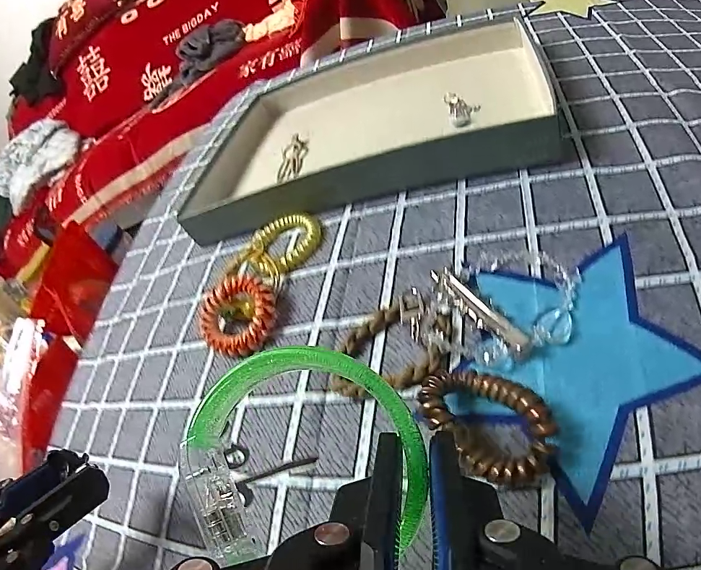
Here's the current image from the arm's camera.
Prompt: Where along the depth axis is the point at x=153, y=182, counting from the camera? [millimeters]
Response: 1427 millimeters

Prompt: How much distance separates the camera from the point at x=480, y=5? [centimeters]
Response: 67.4 centimeters

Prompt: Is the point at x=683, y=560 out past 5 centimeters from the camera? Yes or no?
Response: yes

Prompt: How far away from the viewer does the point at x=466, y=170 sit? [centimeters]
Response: 26.2 centimeters

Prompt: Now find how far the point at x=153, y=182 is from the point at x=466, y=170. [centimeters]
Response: 142.5 centimeters

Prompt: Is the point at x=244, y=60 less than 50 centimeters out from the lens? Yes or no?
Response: no

